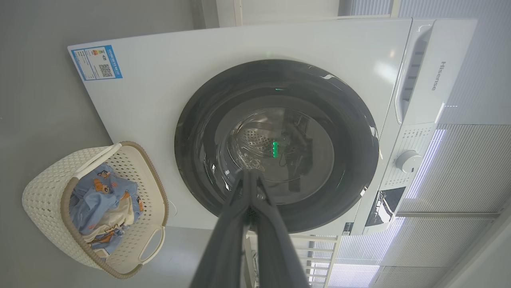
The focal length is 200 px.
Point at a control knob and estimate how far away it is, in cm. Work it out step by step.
Position in the image: (408, 161)
Endpoints: (402, 171), (416, 151)
Size in pixels = √((416 − 402)² + (171 − 151)²) = 24 px
Actual size ≈ 5.3 cm
Distance from the camera = focal length × actual size / size in pixels = 200 × 5.3 / 24 = 44.2 cm
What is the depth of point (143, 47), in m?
0.369
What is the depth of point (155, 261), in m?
0.708
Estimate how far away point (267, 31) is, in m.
0.333
